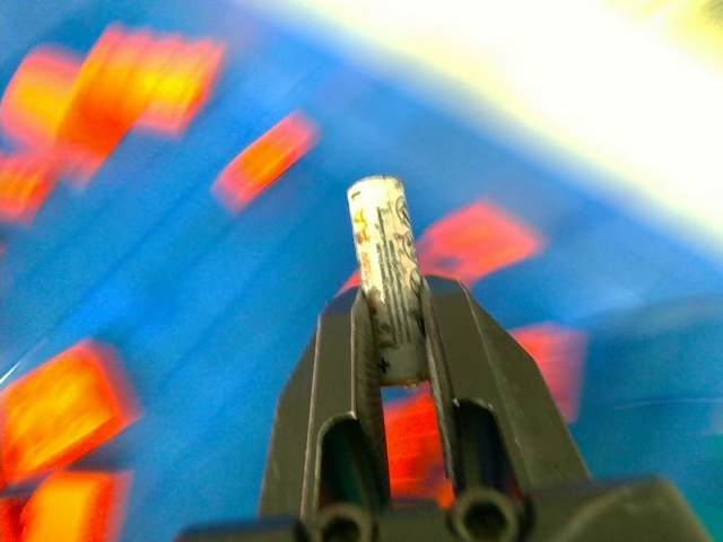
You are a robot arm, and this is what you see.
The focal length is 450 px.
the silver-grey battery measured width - 1.3 cm.
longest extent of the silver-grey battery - 4.7 cm.
